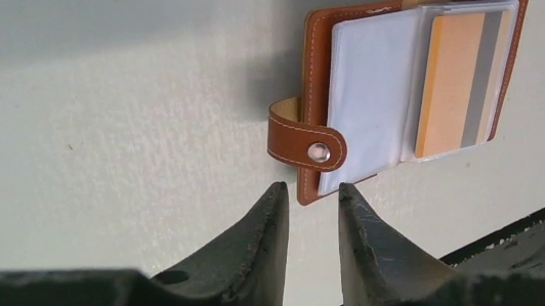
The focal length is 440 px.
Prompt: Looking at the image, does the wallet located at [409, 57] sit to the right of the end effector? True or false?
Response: True

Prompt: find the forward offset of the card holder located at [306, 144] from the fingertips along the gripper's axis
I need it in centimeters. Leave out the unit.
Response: 4

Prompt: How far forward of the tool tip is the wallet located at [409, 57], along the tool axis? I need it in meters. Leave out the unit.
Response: 0.10

